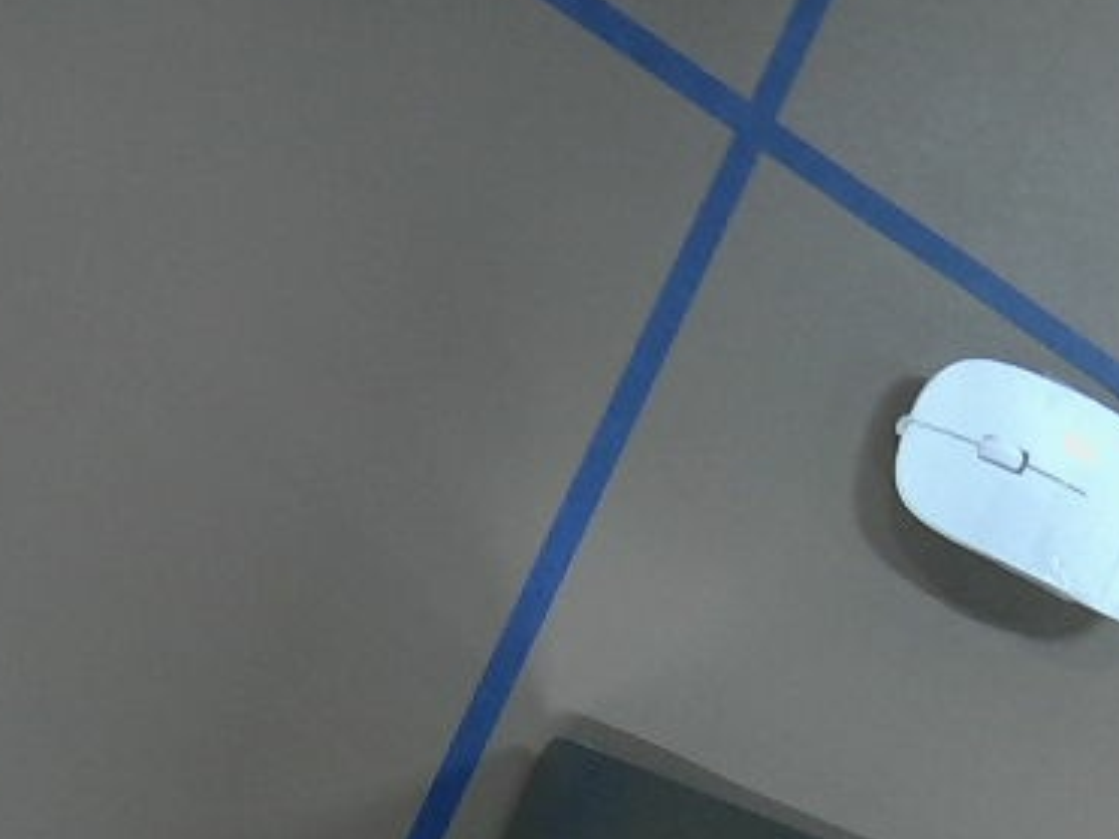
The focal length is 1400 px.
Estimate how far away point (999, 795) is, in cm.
45.9
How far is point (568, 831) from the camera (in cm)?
35.7
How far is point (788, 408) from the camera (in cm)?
42.1
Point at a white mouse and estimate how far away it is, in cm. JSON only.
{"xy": [1017, 466], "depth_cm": 42.3}
